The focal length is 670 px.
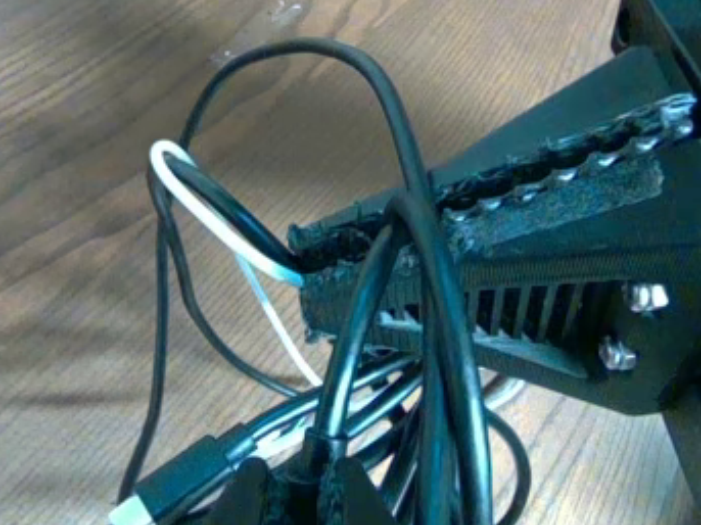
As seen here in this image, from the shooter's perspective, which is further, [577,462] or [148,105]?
[577,462]

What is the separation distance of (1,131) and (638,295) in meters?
0.31

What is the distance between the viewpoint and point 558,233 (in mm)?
117

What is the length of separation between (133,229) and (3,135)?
7.8 cm

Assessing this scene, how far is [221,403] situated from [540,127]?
238mm

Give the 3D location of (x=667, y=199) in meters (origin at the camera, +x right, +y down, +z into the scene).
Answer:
(0.051, -0.010, 0.110)

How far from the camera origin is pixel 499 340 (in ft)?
0.46

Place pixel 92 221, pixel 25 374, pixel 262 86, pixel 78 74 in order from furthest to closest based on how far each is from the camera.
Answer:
1. pixel 262 86
2. pixel 78 74
3. pixel 92 221
4. pixel 25 374

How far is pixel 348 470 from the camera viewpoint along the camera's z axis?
87 mm

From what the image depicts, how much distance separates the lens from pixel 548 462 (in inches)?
15.84

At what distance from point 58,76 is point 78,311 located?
130mm

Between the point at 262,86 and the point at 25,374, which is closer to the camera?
the point at 25,374

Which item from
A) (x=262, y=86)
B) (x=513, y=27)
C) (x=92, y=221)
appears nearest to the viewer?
(x=92, y=221)

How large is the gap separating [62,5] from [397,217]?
12.69 inches

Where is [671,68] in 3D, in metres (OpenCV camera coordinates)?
(0.058, -0.036, 0.125)

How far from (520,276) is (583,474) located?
33.6cm

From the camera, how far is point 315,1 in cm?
44.7

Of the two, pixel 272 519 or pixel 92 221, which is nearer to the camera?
pixel 272 519

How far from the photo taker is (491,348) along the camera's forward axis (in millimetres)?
141

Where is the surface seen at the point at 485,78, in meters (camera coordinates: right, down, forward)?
(0.098, -0.136, 0.497)

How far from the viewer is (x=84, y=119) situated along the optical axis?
340 mm

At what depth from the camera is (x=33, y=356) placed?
28.9cm

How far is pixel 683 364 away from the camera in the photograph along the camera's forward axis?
0.13 meters
